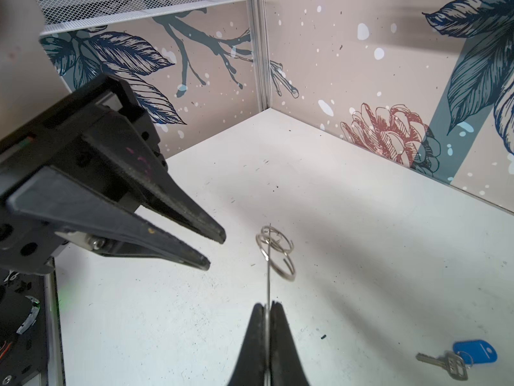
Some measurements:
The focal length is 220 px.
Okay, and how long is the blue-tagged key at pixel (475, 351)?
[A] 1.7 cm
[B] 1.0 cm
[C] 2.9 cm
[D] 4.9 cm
D
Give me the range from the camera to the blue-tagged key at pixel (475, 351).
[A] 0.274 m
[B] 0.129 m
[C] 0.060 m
A
